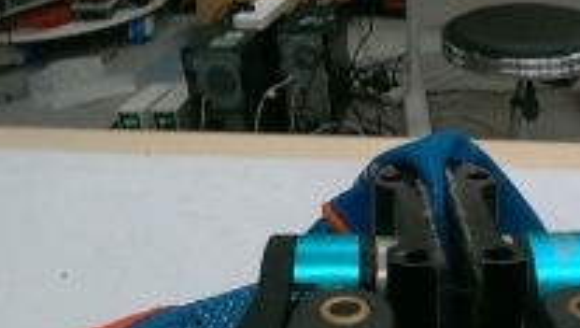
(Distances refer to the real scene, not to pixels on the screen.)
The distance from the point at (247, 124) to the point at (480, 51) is 0.79 m.
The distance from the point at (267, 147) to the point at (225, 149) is 0.03 m.
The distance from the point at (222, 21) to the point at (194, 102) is 0.27 m.
